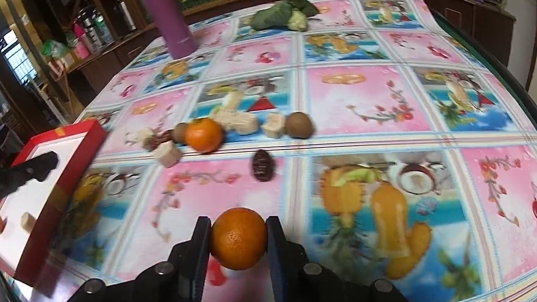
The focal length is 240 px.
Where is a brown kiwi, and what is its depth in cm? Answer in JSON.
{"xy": [299, 124], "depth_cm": 19.6}
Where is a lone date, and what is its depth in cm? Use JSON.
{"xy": [262, 165], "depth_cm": 18.1}
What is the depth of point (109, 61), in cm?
133.0
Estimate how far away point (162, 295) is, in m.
0.07
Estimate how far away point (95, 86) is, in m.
1.54
